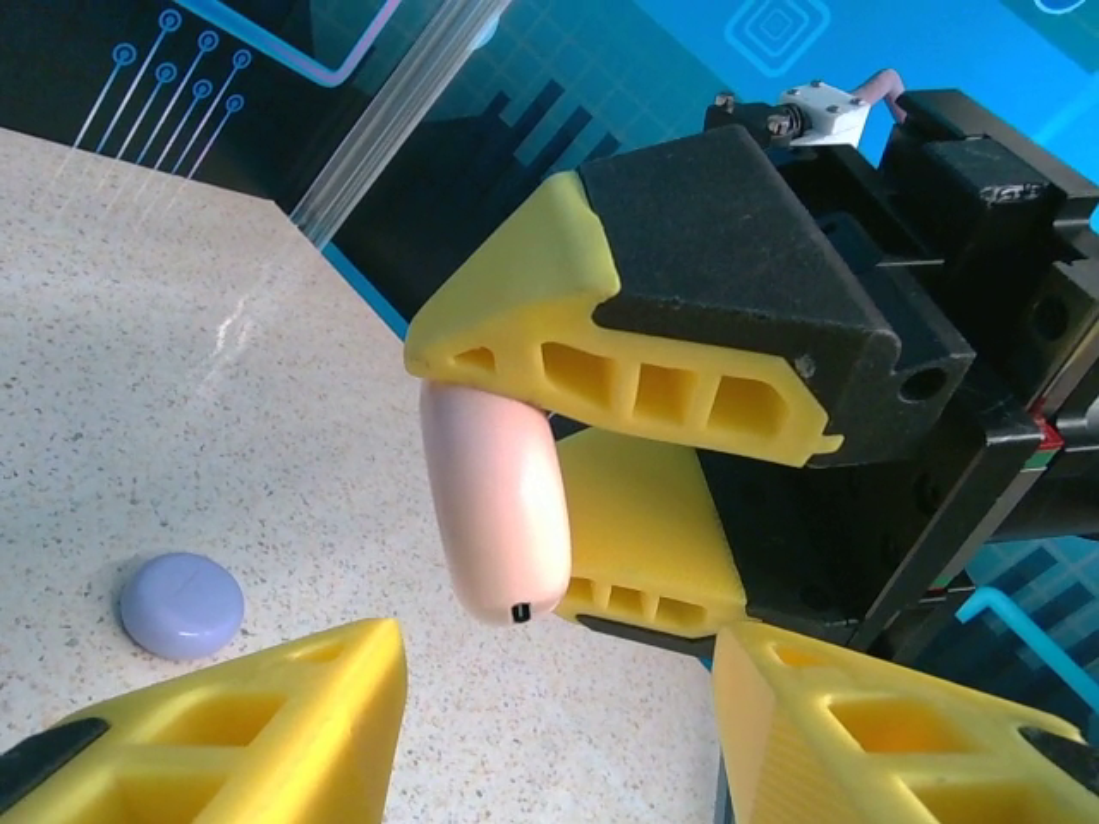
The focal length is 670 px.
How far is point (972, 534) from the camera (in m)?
0.106
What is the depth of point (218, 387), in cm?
43.4
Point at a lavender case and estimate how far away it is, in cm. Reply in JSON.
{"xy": [181, 605], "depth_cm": 27.6}
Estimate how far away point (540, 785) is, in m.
0.374
